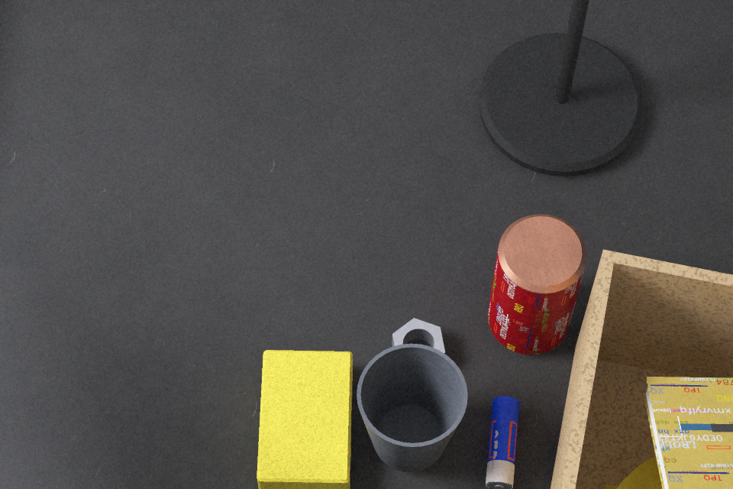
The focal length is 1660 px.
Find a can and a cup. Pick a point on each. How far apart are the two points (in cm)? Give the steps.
Can: pixel (536, 283), depth ≈ 121.9 cm
Cup: pixel (411, 404), depth ≈ 130.1 cm
Difference across the image ≈ 13.1 cm
Depth difference = 130.1 - 121.9 = 8.2 cm
Distance = √(difference across the image² + depth difference²) = √(13.1² + 8.2²) = 15.5 cm
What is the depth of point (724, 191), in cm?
139.4
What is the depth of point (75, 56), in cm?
145.4
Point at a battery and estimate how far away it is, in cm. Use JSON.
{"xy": [502, 443], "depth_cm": 126.9}
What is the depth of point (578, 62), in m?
1.43
